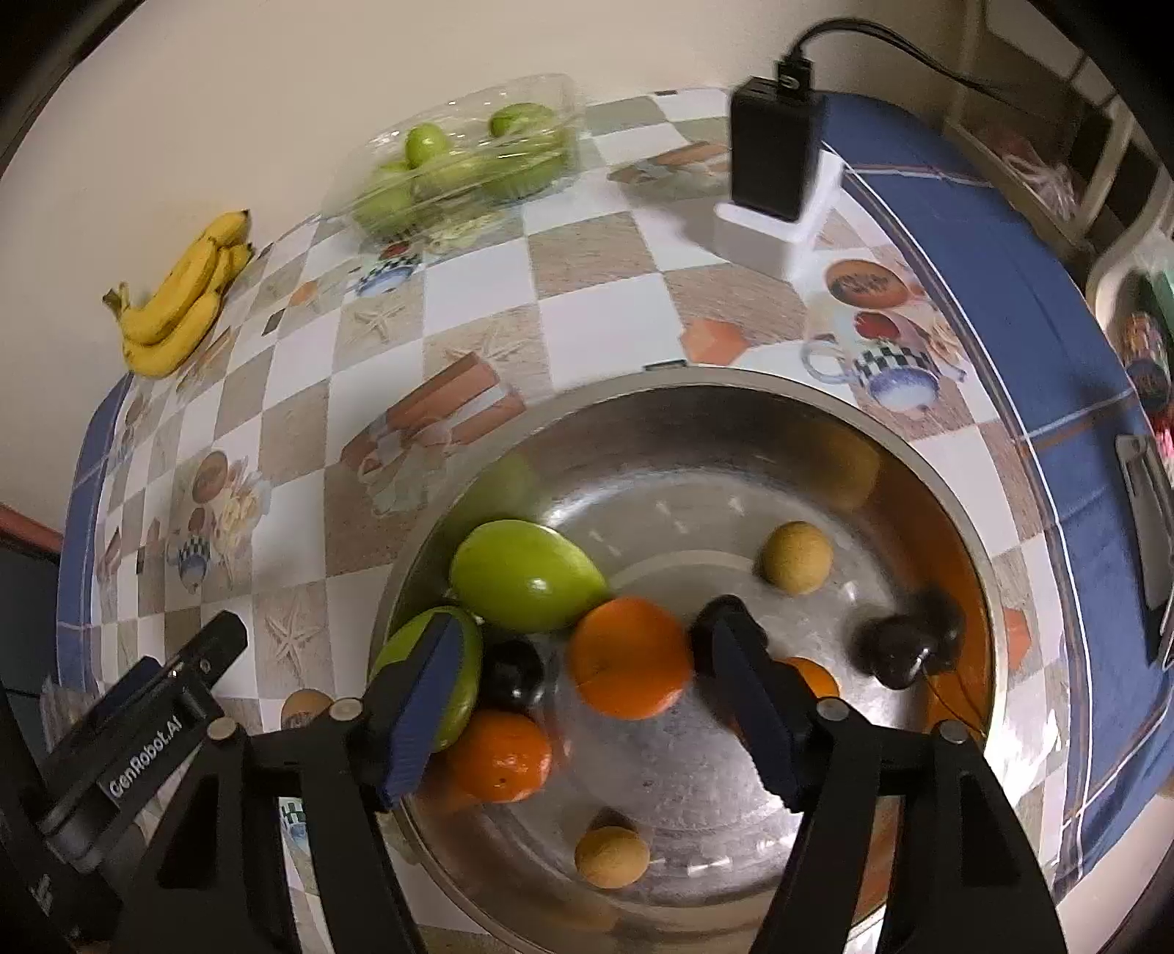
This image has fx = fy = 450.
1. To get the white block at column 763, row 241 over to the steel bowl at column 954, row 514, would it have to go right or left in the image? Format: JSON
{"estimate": "right"}
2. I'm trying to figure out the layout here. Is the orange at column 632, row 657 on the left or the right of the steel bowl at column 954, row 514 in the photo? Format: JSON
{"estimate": "left"}
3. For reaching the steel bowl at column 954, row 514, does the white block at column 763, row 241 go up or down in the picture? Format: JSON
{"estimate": "down"}
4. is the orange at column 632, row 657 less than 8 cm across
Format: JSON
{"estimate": true}
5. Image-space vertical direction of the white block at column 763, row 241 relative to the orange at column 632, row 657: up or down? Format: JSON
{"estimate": "up"}
